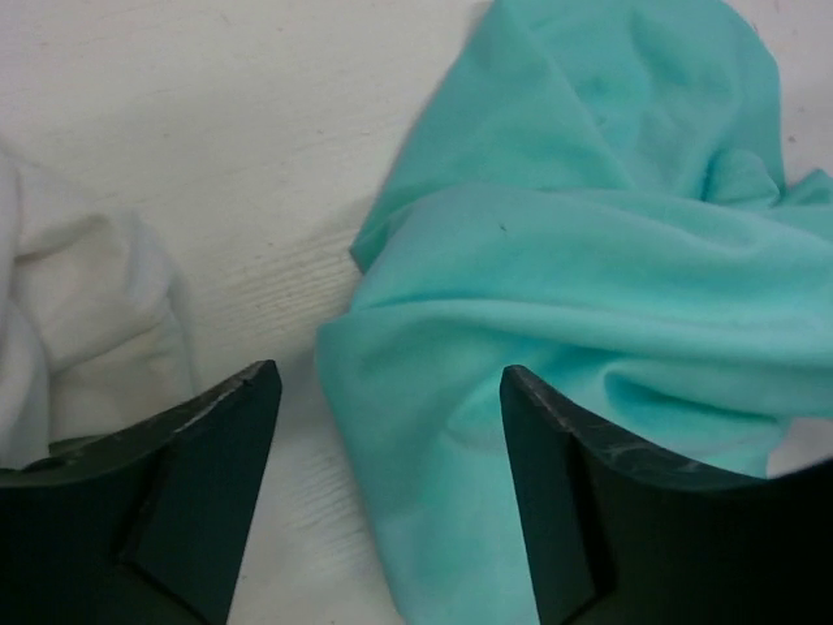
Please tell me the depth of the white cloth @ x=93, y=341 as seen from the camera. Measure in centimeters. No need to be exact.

Estimated at 19 cm.

